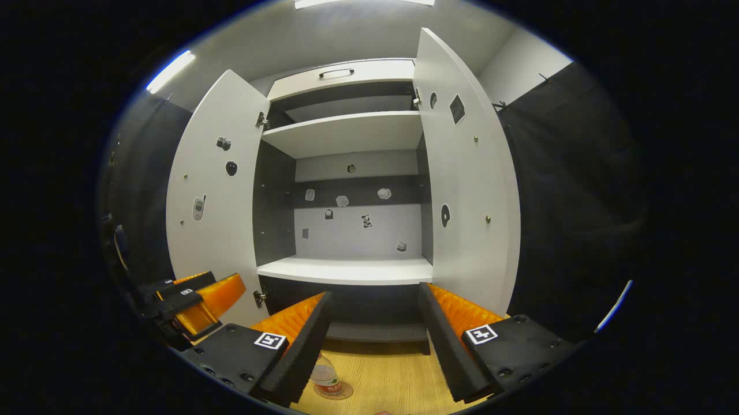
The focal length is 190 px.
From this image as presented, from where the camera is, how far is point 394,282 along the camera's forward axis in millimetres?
408

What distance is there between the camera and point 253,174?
440 mm

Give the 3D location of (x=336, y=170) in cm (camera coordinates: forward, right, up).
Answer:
(74.5, -14.4, 19.8)

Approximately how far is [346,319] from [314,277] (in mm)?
246

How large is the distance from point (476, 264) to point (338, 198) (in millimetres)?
625

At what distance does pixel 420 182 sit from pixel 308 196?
0.466 m

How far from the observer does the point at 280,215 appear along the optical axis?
0.623 metres

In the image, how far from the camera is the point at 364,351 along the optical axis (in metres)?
0.444

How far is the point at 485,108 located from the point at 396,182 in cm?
58.3

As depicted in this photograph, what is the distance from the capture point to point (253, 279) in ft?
1.366

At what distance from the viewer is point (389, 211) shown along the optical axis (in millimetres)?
724

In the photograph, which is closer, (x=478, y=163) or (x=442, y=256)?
(x=478, y=163)

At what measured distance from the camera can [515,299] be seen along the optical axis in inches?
27.38

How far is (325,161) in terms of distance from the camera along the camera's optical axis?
749mm

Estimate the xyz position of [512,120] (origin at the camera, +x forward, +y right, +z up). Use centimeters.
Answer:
(72.6, 84.8, 62.4)

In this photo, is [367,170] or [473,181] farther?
[367,170]

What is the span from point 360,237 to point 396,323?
40.1cm

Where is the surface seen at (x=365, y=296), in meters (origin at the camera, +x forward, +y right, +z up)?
(0.698, -0.024, -0.402)

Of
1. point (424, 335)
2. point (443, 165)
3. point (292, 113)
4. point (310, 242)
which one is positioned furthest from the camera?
point (310, 242)

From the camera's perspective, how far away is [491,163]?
0.154 meters

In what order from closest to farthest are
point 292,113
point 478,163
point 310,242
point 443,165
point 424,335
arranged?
point 478,163 → point 443,165 → point 424,335 → point 292,113 → point 310,242

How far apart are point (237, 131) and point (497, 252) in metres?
0.574

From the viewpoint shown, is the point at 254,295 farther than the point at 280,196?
No
